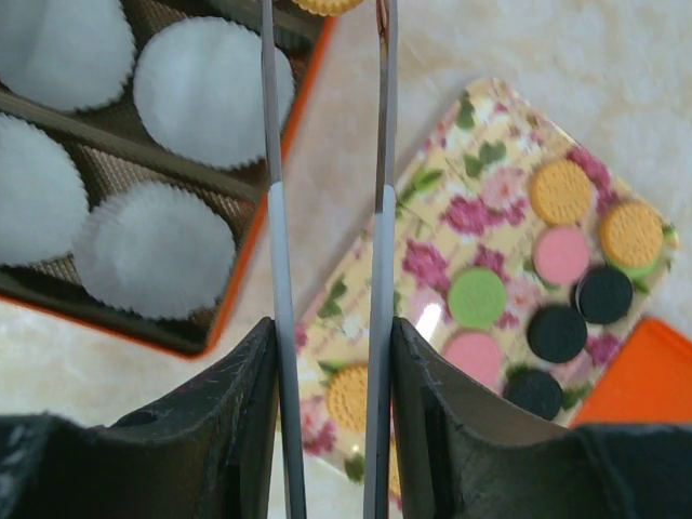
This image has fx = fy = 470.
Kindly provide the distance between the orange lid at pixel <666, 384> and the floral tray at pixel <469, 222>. 219 mm
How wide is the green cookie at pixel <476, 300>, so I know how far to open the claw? 44 mm
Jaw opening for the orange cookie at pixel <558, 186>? 49 mm
